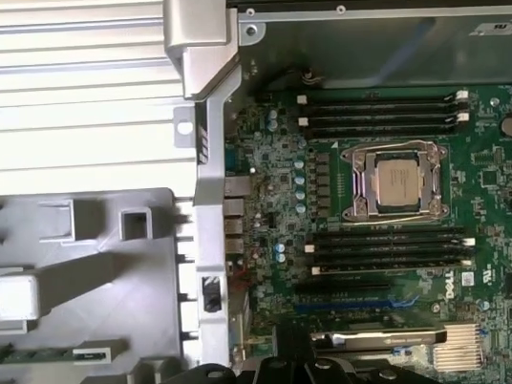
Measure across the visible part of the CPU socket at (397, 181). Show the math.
Physical size ≈ 8.1 cm
Endpoints: (352, 183), (439, 181)
Size in pixels = sqrt((439 - 352)^2 + (183 - 181)^2) = 87 px
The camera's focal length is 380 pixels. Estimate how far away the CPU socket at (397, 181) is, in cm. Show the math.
Distance from the camera = focal length * physical size / size in pixels = 380 * 8.1 / 87 = 35.4 cm
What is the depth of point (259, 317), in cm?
33.4
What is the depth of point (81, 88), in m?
0.379
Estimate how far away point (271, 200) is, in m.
0.358
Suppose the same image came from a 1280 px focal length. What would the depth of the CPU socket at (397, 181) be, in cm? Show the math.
Distance from the camera = focal length * physical size / size in pixels = 1280 * 8.1 / 87 = 119.2 cm
